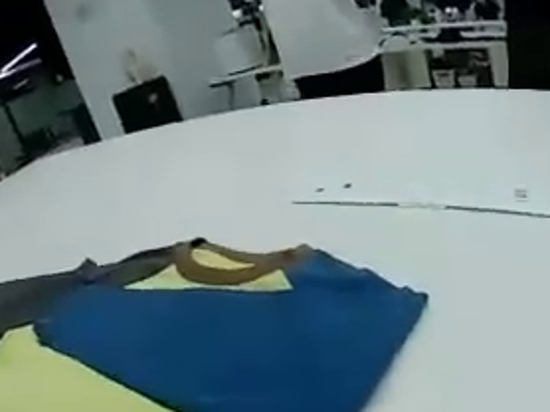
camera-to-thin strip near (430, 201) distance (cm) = 41.2
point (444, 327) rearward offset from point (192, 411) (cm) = 3.7
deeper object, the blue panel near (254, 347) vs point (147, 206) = point (147, 206)
